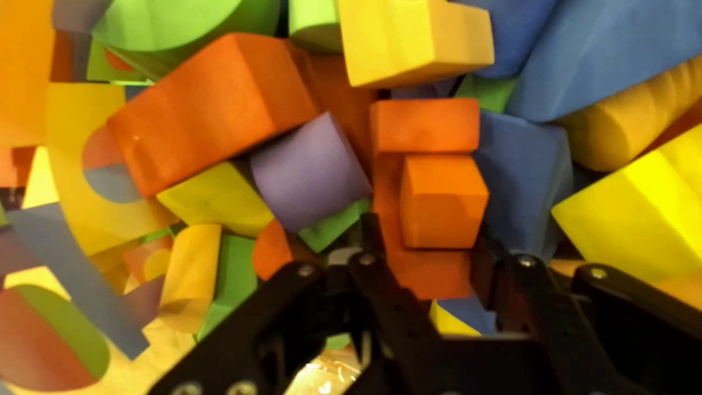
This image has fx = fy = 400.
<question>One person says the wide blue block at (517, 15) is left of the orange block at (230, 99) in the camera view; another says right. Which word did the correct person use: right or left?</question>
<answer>right</answer>
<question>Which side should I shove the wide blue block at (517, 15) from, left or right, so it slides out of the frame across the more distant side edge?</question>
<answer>right</answer>
